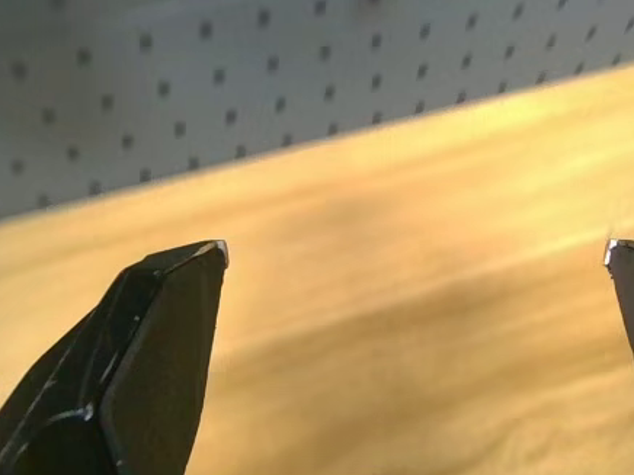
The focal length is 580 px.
Q1. From where this photo was taken, how far away is the spot at (304, 323) in cm? No need to be exact. Say it as you would aloud.
A1. twenty-four centimetres

Q2. At what distance from the camera does the spot at (537, 195) appear in cm? No need to be exact. Say it as you would aloud.
A2. twenty-seven centimetres

Q3. Need depth of the spot at (208, 193) from the camera. Answer in cm. No need to be exact. Say it as you would aloud.
A3. twenty-eight centimetres

Q4. What's the depth to the spot at (290, 397) in cm? No need to be exact. Say it as you would aloud.
A4. twenty-two centimetres

Q5. Where along the depth axis is the spot at (435, 262), counting from the camera in cm? No need to be exact. Say it as you would aloud.
A5. twenty-five centimetres

Q6. Using depth, how far is the spot at (202, 189) from the spot at (537, 195) in cm? No need to be exact. Say it as you would aloud.
A6. sixteen centimetres

Q7. what is distance of the spot at (202, 189) to the camera
Answer in cm. No need to be exact. Say it as you would aloud.
A7. twenty-nine centimetres

Q8. Along the viewing direction, how far away is the spot at (38, 196) in cm? No need to be exact. Say it as you would aloud.
A8. twenty-eight centimetres

